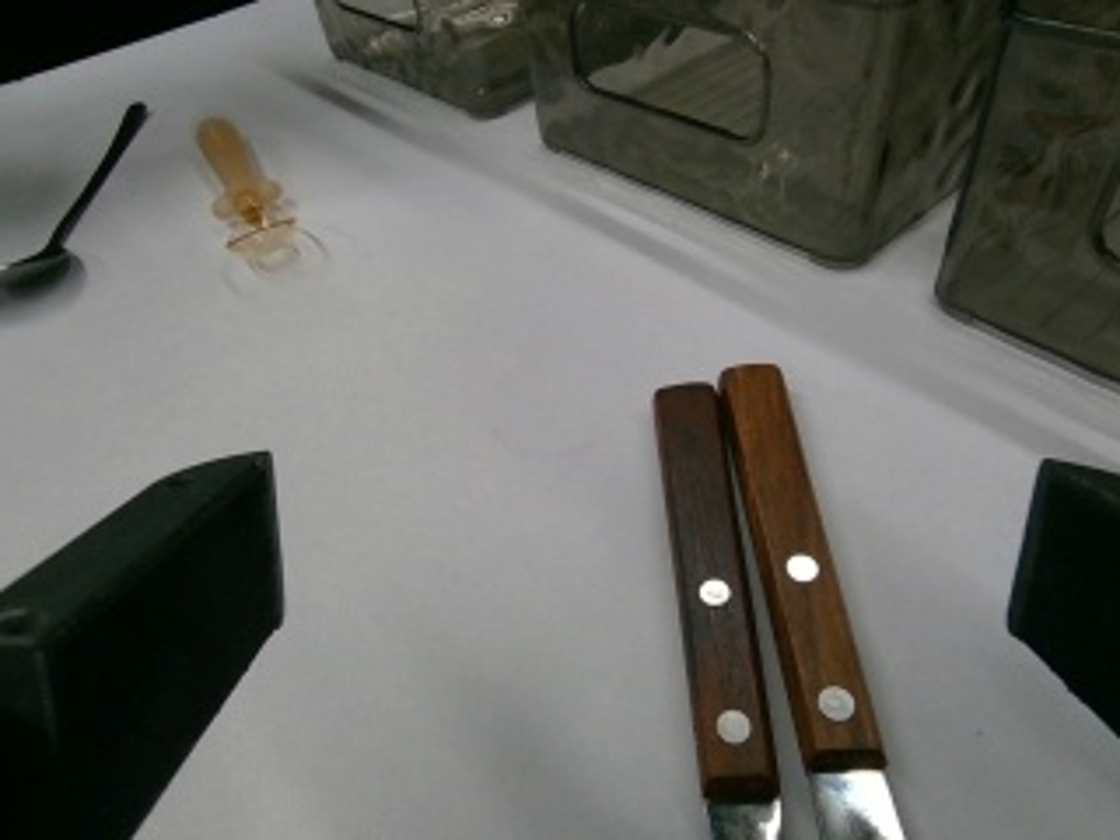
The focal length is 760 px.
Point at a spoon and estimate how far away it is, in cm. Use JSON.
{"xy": [43, 267], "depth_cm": 28.3}
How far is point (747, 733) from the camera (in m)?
0.127
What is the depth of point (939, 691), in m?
0.138
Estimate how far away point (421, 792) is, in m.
0.138
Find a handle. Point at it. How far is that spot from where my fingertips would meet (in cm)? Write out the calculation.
Where the fingertips would meet: pixel (626, 464), depth ≈ 11.2 cm
Handle: pixel (722, 673), depth ≈ 13.5 cm
Forward = object depth - fingertip depth = 13.5 - 11.2 = 2.3 cm
Right of the fingertips ≈ 1.9 cm
Down from the fingertips ≈ 3.9 cm
Total distance = sqrt(forward^2 + right^2 + down^2) = sqrt(2.3^2 + 1.9^2 + 3.9^2) = 4.9 cm
